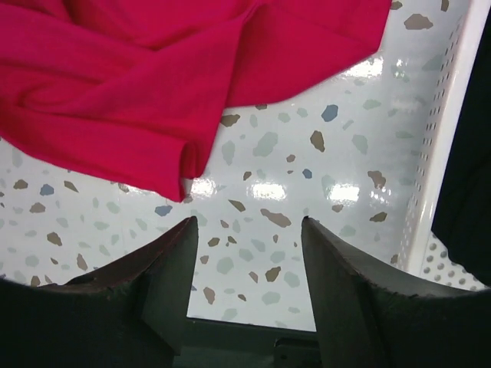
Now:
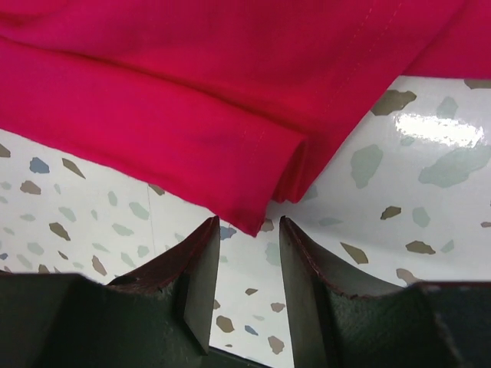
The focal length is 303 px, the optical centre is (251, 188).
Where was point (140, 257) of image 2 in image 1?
[113, 245]
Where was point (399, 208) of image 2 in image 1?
[250, 172]
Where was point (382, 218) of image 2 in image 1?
[244, 179]
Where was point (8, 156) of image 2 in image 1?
[26, 187]
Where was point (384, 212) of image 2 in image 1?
[244, 176]
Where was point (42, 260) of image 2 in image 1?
[36, 271]
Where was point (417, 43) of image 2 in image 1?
[229, 93]
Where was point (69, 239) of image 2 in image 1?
[61, 244]
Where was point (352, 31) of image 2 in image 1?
[204, 92]
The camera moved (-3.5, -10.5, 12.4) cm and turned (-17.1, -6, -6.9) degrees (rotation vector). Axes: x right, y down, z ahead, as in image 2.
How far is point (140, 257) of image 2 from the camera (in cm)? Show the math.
Match in image 1: (113, 245)
Lens distortion: small
Without the rotation = (113, 245) rotated by (17.1, 6, 6.9) degrees = (150, 139)
Parallax in y = 139 - 257 = -118 px
Pixels from centre = 139 - 188 = -49 px
Depth = (focal length · move down - pixels from centre · move ahead) / parallax = (303 · (-10.5) - (-49) · 12.4) / (-118) = (-3181.5 - (-607.6)) / (-118) = -2573.9 / (-118) = 21.8 cm
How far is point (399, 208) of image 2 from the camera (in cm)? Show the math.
Match in image 1: (250, 172)
Lens distortion: small
Without the rotation = (250, 172) rotated by (17.1, 6, 6.9) degrees = (291, 79)
Parallax in y = 79 - 208 = -129 px
Pixels from centre = 79 - 188 = -109 px
Depth = (focal length · move down - pixels from centre · move ahead) / parallax = (303 · (-10.5) - (-109) · 12.4) / (-129) = (-3181.5 - (-1351.6)) / (-129) = -1829.9 / (-129) = 14.2 cm
